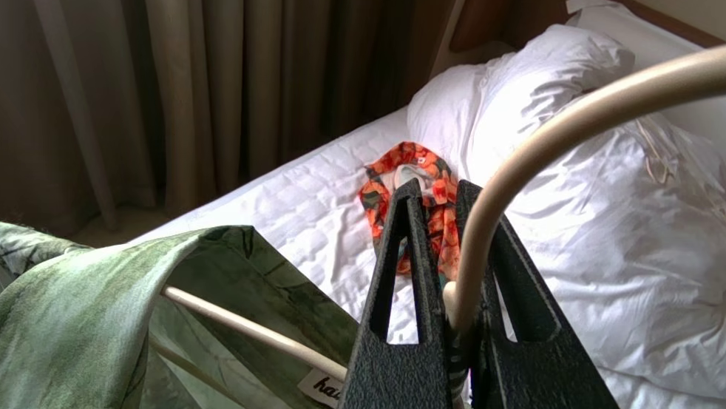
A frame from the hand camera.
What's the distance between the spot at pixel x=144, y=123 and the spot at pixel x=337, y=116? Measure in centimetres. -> 78 centimetres.
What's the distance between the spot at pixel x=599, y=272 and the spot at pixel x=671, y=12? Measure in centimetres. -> 86 centimetres.
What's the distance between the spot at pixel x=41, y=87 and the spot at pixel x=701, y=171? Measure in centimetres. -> 190 centimetres.
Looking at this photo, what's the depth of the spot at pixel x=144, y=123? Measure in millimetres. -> 1784 millimetres.
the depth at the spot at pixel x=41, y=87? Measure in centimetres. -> 156 centimetres.
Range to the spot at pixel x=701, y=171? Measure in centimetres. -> 108 centimetres.
